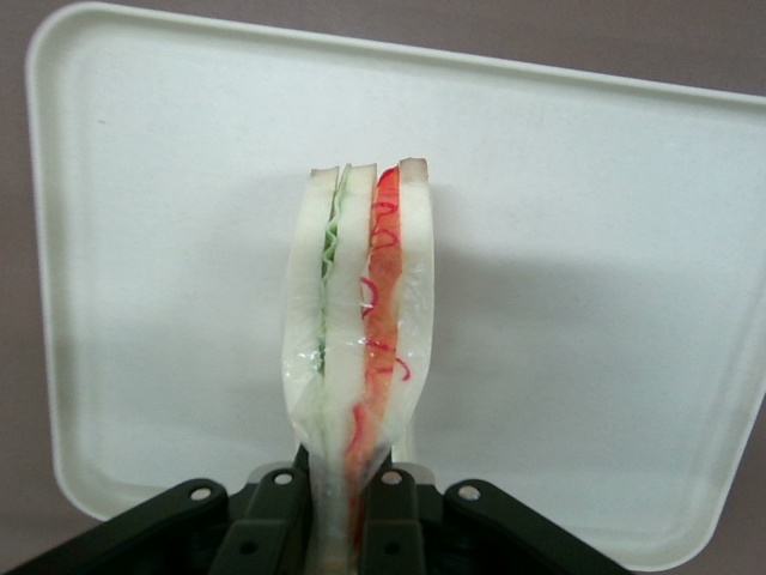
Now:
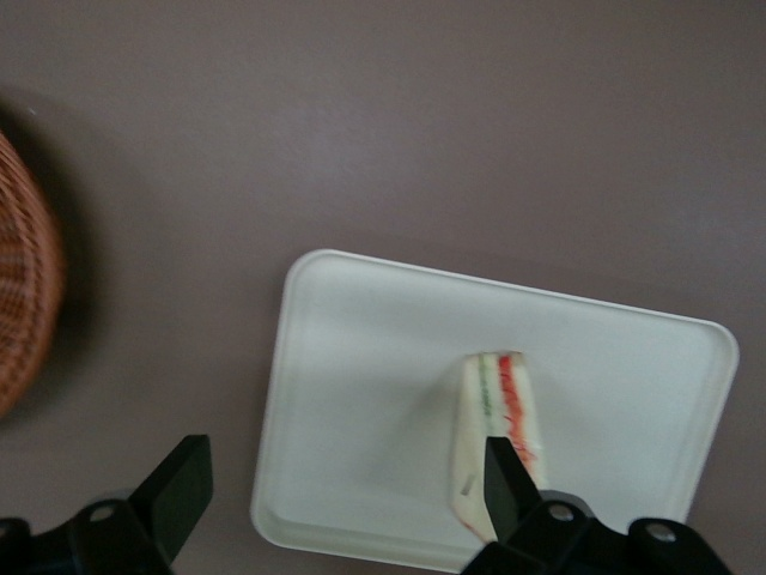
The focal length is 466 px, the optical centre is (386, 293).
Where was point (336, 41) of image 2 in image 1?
out of view
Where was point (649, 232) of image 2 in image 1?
out of view
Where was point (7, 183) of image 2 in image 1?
out of view
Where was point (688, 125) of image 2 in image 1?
out of view
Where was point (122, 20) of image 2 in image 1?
out of view
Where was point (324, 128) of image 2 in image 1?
out of view
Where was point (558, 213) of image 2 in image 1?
out of view
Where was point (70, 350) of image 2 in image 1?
out of view
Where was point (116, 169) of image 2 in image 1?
out of view
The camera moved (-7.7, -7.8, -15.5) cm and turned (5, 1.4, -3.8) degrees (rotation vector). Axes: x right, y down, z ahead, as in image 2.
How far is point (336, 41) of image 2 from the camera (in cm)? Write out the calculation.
Match in image 1: out of view, so can't triangulate
Depth ≈ 34.5 cm
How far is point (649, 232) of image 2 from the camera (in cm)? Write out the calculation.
Match in image 1: out of view, so can't triangulate
Depth ≈ 37.3 cm
